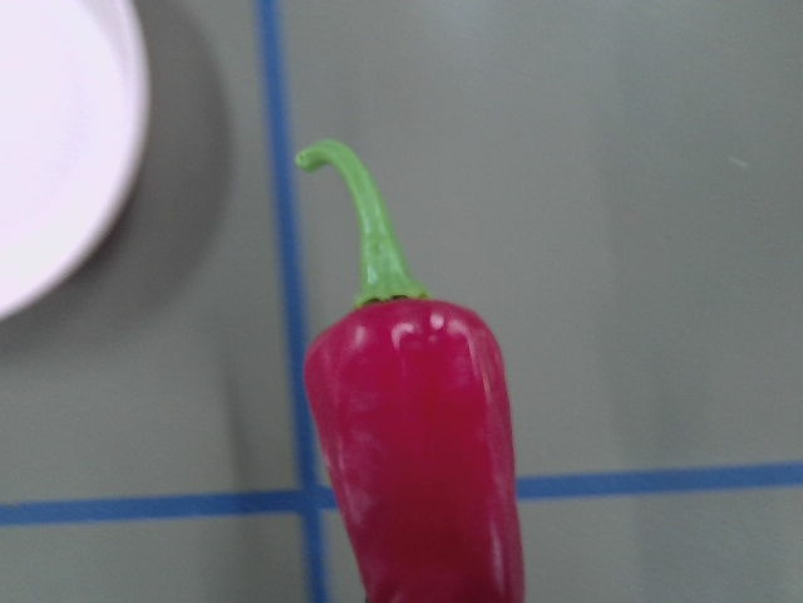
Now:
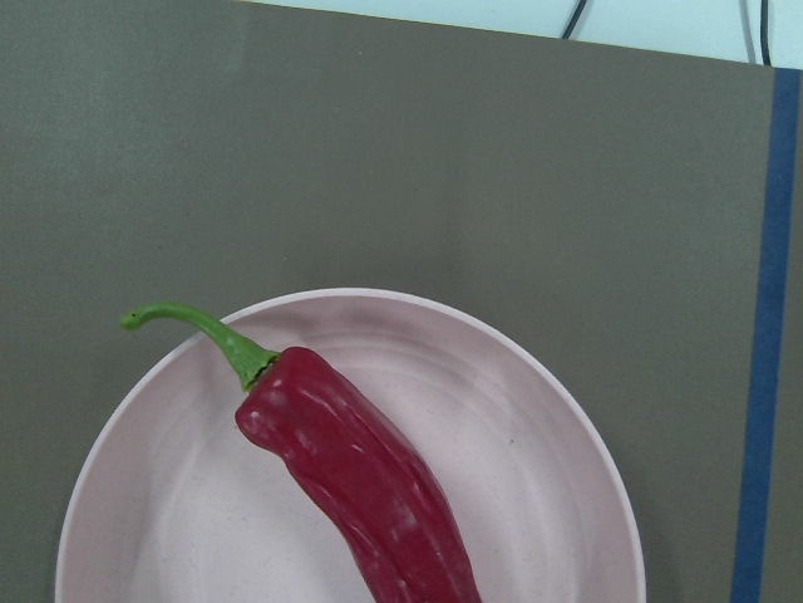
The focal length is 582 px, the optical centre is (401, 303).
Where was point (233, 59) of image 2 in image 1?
out of view
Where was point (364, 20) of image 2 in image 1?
out of view
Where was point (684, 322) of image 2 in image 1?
out of view
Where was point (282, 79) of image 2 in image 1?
out of view
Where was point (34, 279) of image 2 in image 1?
out of view
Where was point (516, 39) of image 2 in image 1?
out of view
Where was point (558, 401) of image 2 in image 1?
out of view
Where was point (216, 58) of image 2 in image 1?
out of view
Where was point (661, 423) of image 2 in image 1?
out of view
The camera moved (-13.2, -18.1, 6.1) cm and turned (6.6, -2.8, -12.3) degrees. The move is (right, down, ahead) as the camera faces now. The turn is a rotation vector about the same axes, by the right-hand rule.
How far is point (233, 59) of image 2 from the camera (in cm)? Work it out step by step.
Same point in image 1: out of view, so can't triangulate
Estimated depth ≈ 26.1 cm
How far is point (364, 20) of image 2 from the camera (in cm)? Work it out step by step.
Same point in image 1: out of view, so can't triangulate
Estimated depth ≈ 25.9 cm
